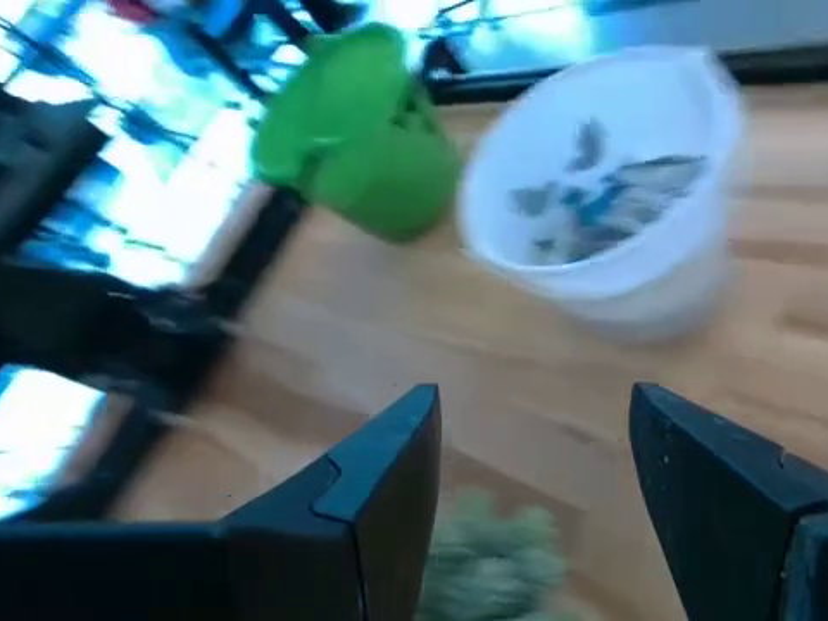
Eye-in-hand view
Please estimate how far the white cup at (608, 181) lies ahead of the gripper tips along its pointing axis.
29.2 centimetres
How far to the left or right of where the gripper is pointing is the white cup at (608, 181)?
7.0 centimetres to the right
